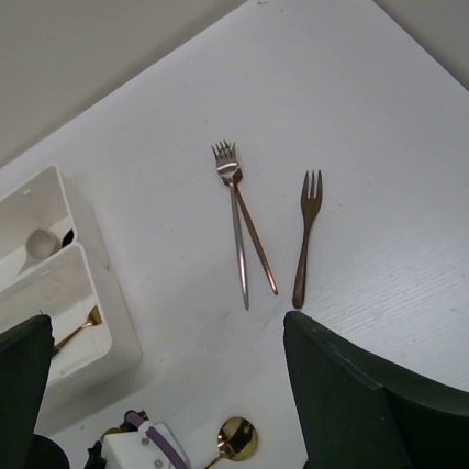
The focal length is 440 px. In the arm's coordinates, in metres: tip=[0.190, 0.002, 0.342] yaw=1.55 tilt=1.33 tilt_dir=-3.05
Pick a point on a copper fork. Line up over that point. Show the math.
Copper fork: pixel (305, 235)
Where the gripper would land: (320, 414)
Error right in the picture ≈ 0.012 m (measured in the arm's xy plane; from this camera angle, the point appears left of the landing spot)
Error up in the picture ≈ 0.188 m
Picture right, in the arm's axes = (cos(yaw), sin(yaw)) = (cos(1.55), sin(1.55)) = (0.021, 1.000)
Picture up, in the arm's axes = (-sin(yaw), cos(yaw)) = (-1.000, 0.021)
Move = error right × picture right + error up × picture up = 0.012 × (0.021, 1.000) + 0.188 × (-1.000, 0.021) = (-0.188, 0.016) m
New position = tip + move = (0.190, 0.002) + (-0.188, 0.016) = (0.002, 0.018) m
Distance to move = √((-0.188)² + 0.016²) = 0.189 m
Already lined up (within 0.02 m)? 0.189 ≥ 0.02, so no
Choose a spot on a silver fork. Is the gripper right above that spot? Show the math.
Silver fork: pixel (236, 225)
Where the gripper would land: (320, 414)
Error right in the picture ≈ -0.067 m
Error up in the picture ≈ 0.222 m
Picture right, in the arm's axes = (cos(yaw), sin(yaw)) = (cos(1.55), sin(1.55)) = (0.021, 1.000)
Picture up, in the arm's axes = (-sin(yaw), cos(yaw)) = (-1.000, 0.021)
Move = error right × picture right + error up × picture up = -0.067 × (0.021, 1.000) + 0.222 × (-1.000, 0.021) = (-0.223, -0.062) m
New position = tip + move = (0.190, 0.002) + (-0.223, -0.062) = (-0.033, -0.060) m
Distance to move = √((-0.223)² + (-0.062)²) = 0.231 m
Lined up (within 0.02 m)? 0.231 ≥ 0.02, so no
